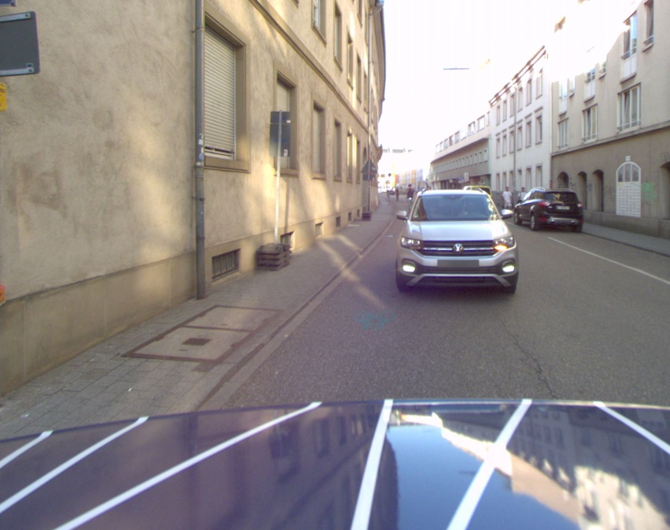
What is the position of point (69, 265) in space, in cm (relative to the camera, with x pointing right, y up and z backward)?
(-232, 5, -408)

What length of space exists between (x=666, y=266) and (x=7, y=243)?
11.4 meters

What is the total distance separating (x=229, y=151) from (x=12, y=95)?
4.33 metres

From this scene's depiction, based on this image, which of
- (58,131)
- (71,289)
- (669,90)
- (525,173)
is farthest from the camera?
(525,173)

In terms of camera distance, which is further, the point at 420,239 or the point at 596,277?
the point at 596,277

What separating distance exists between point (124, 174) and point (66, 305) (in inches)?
55.4

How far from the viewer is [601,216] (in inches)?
610

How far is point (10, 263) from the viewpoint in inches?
140

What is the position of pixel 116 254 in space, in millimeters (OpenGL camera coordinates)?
(-2196, 159, -4610)

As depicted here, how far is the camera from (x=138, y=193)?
15.8ft

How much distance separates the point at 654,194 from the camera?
1168 cm

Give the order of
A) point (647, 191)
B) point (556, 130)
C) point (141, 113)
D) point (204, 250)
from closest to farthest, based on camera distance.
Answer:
point (141, 113), point (204, 250), point (647, 191), point (556, 130)

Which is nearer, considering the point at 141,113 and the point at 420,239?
the point at 141,113

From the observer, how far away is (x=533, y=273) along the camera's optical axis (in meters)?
7.76

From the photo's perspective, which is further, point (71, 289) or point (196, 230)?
point (196, 230)

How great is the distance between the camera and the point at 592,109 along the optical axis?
51.8 feet

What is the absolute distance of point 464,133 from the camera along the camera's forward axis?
154 feet

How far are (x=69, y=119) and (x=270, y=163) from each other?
4207 mm

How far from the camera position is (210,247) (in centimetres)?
639

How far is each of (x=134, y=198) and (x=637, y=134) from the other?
14974 millimetres

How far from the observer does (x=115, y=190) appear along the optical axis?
448 centimetres

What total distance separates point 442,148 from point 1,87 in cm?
6436

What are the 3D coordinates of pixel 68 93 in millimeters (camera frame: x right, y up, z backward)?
(-2345, 1550, -3798)
